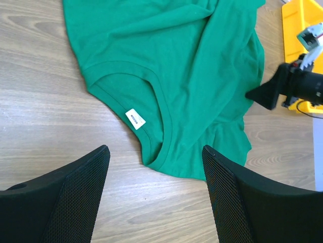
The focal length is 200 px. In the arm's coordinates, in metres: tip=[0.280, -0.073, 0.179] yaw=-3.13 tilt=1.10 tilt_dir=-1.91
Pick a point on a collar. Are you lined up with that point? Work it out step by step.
Collar: at (151, 152)
Where the gripper would land if it went straight down: (94, 145)
Offset right in the image ≈ 0.097 m
Offset up in the image ≈ -0.013 m
Image right, in the arm's axes = (cos(yaw), sin(yaw)) = (cos(-3.13), sin(-3.13)) = (-1.000, -0.012)
Image up, in the arm's axes = (-sin(yaw), cos(yaw)) = (0.012, -1.000)
Move = offset right × image right + offset up × image up = 0.097 × (-1.000, -0.012) + (-0.013) × (0.012, -1.000) = (-0.097, 0.012) m
Goal = tip + move = (0.280, -0.073) + (-0.097, 0.012) = (0.183, -0.061) m
Distance to move = √((-0.097)² + 0.012²) = 0.098 m
Lined up (within 0.02 m)? 0.098 ≥ 0.02, so no
